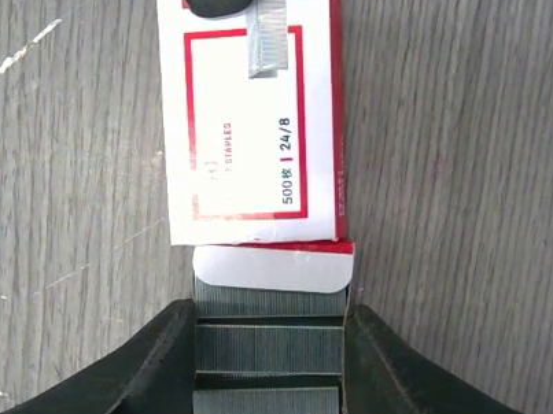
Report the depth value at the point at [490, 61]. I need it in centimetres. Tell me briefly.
Looking through the camera, the point at [490, 61] is about 14.2 cm away.
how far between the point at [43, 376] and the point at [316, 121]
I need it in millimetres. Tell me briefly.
Between the point at [43, 376] and the point at [316, 121], the distance is 99 mm.
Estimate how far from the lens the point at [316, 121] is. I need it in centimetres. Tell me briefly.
The camera sees the point at [316, 121] at a depth of 13.3 cm.
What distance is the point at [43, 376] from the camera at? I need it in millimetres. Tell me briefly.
Measured from the camera, the point at [43, 376] is 157 mm away.
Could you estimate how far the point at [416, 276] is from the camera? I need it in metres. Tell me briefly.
From where the picture was taken, the point at [416, 276] is about 0.147 m away.
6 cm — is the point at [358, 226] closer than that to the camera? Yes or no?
no
